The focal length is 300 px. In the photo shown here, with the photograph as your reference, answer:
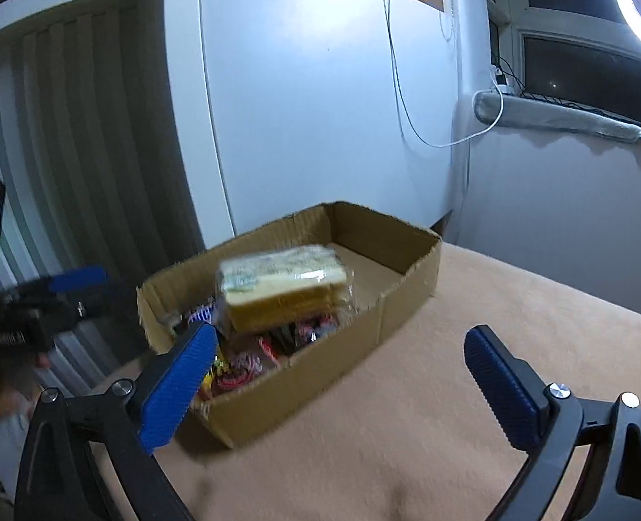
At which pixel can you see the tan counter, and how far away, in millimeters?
[556,332], 217 millimeters

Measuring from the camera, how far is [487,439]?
156mm

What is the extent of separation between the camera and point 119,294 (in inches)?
5.60

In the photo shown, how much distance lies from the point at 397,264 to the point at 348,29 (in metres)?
0.319

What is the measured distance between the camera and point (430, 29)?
43.6cm

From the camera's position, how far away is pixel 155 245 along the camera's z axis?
368 millimetres

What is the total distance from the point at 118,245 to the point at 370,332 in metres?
0.332

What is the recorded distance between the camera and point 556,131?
46.3cm

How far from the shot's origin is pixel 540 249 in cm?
60.8

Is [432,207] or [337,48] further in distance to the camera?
[432,207]

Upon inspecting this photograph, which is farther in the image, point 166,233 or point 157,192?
point 166,233

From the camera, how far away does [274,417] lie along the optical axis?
0.605 feet

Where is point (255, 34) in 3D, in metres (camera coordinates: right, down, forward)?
(-0.072, -0.231, 0.239)

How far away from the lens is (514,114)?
0.517 meters

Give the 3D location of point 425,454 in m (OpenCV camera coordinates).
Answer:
(0.066, 0.130, 0.159)

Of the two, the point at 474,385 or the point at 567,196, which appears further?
the point at 567,196

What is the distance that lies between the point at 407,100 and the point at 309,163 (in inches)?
9.74

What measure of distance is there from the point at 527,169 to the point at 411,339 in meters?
0.580
